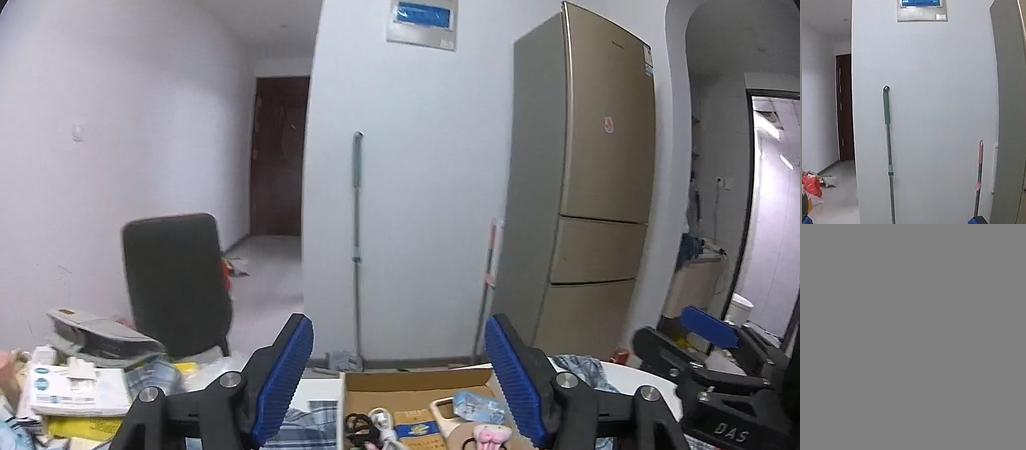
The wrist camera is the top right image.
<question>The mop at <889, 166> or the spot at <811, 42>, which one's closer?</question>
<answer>mop at <889, 166></answer>
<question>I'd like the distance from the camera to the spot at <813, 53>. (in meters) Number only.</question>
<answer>3.17</answer>
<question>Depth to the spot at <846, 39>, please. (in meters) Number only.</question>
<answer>3.96</answer>
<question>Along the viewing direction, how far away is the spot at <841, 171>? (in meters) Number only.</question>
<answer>3.38</answer>
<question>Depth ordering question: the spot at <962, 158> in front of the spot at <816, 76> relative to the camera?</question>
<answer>yes</answer>
